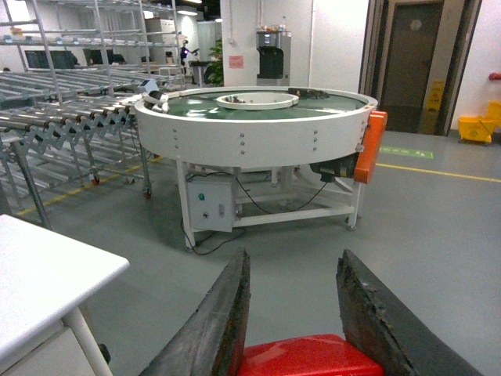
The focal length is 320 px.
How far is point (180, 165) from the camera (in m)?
1.72
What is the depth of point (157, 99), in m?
2.07
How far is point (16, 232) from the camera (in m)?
0.76
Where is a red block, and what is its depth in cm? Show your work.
Location: (321, 354)
Opposite edges: (243, 354), (364, 354)
Size in pixels = 364 - 243 = 121 px
True size ≈ 2.9 cm
Depth = focal length · true size / size in pixels = 320 · 2.9 / 121 = 7.7 cm
